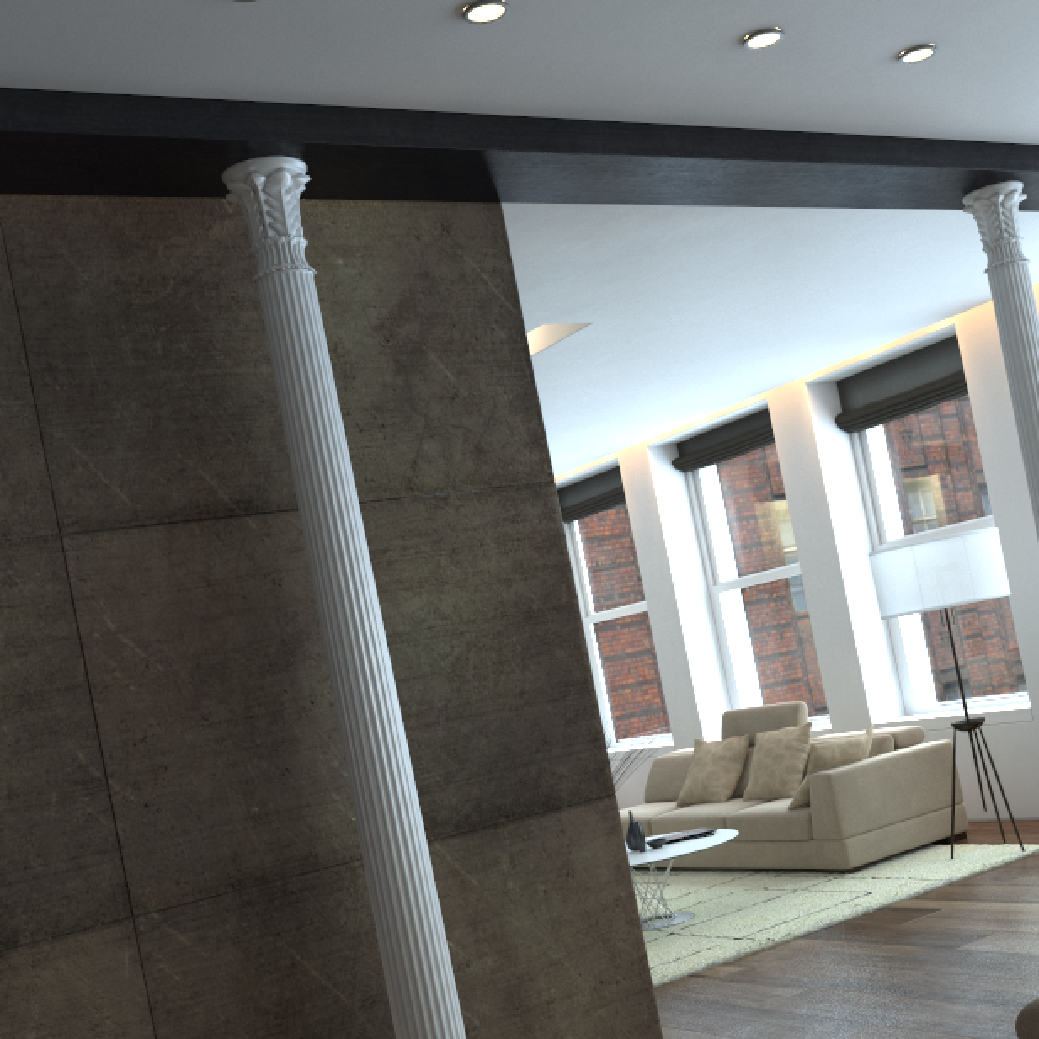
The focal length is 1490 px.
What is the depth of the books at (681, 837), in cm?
806.1
